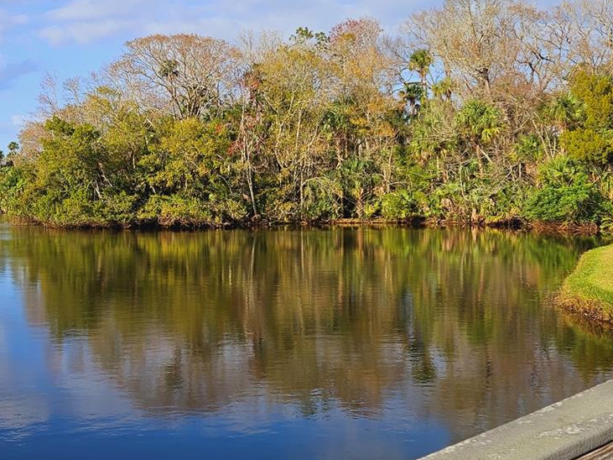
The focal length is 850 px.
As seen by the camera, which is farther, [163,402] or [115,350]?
[115,350]

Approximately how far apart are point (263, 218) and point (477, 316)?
30.3 metres

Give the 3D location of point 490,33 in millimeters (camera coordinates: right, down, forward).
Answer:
(9733, -10477, 47190)

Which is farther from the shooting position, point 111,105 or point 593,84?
point 111,105

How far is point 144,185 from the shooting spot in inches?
1785

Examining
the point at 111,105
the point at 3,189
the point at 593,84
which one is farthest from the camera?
the point at 3,189

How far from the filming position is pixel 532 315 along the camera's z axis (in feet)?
54.4

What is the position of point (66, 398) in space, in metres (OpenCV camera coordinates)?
(-3.01, 2.12, 10.49)

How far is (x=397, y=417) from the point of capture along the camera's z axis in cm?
990

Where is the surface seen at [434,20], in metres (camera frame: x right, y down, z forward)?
(7.11, -11.77, 49.22)

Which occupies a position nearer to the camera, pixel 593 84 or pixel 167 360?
pixel 167 360

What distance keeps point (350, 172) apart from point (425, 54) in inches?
332

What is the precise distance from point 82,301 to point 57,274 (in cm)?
555

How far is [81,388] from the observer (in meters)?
11.0

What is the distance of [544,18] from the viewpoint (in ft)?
158

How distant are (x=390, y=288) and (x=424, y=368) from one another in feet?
26.3

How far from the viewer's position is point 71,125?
44.4 meters

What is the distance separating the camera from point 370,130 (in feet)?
158

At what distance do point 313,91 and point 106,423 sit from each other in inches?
1526

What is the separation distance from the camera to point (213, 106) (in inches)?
1918

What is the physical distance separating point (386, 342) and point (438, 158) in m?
31.4

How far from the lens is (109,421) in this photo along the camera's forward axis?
9.58m

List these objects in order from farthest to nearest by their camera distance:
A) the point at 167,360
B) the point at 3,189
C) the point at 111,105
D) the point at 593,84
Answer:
the point at 3,189, the point at 111,105, the point at 593,84, the point at 167,360
